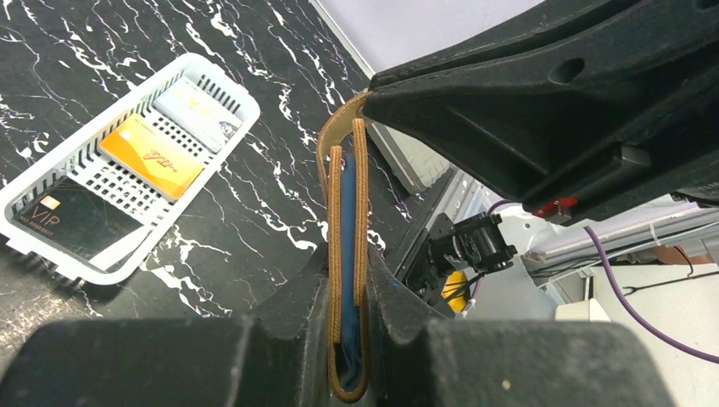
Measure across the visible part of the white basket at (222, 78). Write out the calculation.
Actual size ≈ 11.6 cm
Opposite edges: (90, 120), (175, 226)
Apparent size = √((175 - 90)² + (226 - 120)²) = 136 px
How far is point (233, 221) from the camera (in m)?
0.419
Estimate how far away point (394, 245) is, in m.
0.581
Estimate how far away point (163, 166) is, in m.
0.374
